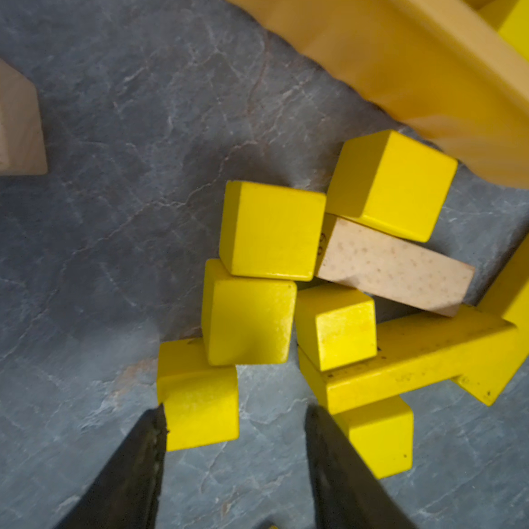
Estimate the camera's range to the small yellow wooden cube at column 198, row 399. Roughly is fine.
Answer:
Roughly 11 cm.
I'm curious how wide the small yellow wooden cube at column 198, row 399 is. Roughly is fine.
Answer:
Roughly 3 cm.
